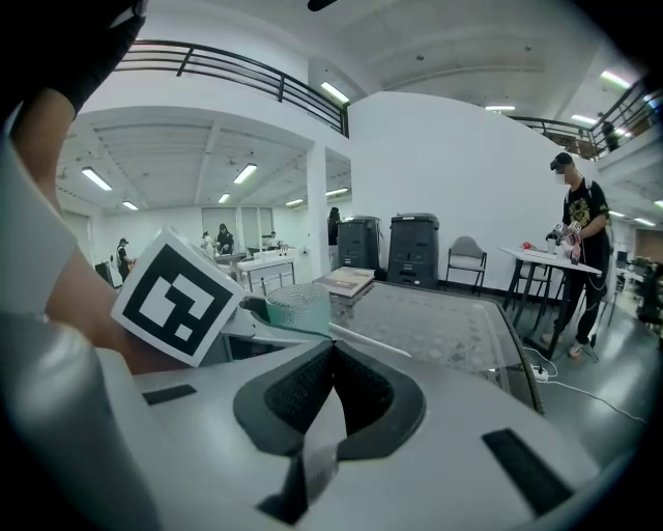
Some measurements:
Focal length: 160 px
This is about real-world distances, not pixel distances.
The vector from the spot at pixel column 281, row 238 to the spot at pixel column 329, row 231 has a length of 3.26 m.
The vector from the spot at pixel column 202, row 325 to the spot at pixel column 336, row 147 has a length of 3.06 m.
When the spot at pixel column 405, row 268 and the spot at pixel column 312, row 191 are compared by distance to the camera, the closer is the spot at pixel column 405, row 268.
Between the spot at pixel column 312, row 191 and the spot at pixel column 474, row 295, the distance is 2.82 m.
Relative to the camera, the spot at pixel column 329, row 231 sits at a depth of 2.87 m.
